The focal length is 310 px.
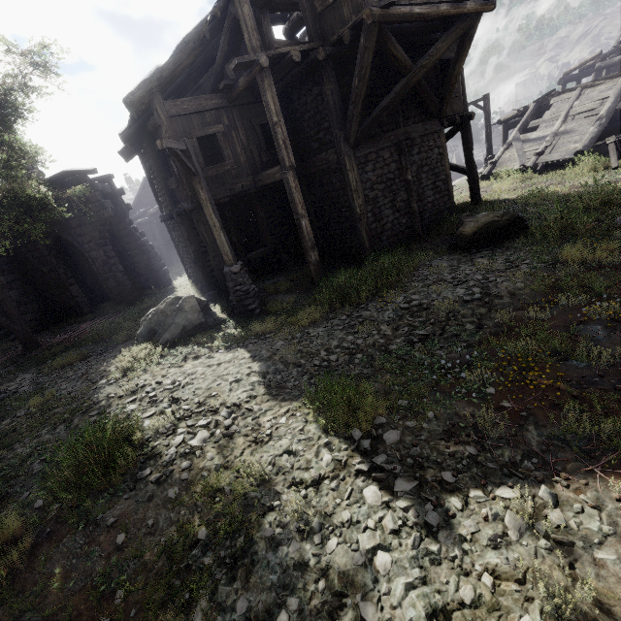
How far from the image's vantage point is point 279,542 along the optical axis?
133 inches

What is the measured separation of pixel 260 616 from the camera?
2.86m

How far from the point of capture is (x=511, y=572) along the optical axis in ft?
8.67

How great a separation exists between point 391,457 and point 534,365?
2544 mm

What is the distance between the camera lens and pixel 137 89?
30.1ft

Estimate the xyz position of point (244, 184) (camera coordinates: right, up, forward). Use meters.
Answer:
(-2.43, 4.60, 11.37)

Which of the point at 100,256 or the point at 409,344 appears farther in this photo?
the point at 100,256

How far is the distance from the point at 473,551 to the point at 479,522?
29cm

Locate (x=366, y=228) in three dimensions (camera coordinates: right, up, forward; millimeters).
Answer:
(2014, 2960, 11211)

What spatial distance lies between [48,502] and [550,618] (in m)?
5.75

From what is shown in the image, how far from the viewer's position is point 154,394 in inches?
248

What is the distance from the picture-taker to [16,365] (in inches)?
428

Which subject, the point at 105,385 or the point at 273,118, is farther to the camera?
the point at 273,118

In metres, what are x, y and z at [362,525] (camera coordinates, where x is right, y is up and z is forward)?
(0.56, -2.31, 3.33)

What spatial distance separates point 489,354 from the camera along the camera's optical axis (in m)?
5.19

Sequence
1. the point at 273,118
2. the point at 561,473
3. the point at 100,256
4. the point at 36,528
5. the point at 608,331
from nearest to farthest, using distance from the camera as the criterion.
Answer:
the point at 561,473 < the point at 36,528 < the point at 608,331 < the point at 273,118 < the point at 100,256

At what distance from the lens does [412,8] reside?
811 cm

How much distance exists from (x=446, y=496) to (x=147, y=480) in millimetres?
3858

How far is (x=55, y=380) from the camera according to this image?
850cm

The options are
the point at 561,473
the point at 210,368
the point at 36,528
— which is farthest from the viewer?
the point at 210,368

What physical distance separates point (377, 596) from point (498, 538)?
48.2 inches

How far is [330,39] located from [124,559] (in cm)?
1224

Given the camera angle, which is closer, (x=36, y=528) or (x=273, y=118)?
(x=36, y=528)
